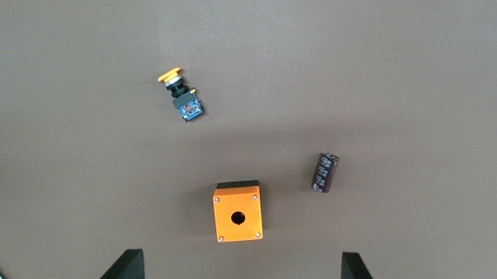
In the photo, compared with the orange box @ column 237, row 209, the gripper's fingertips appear lower.
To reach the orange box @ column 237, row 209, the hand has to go left.
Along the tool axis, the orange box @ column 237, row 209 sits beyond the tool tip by 14 inches.
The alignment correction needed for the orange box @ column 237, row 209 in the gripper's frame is 1 inch left and 4 inches down.
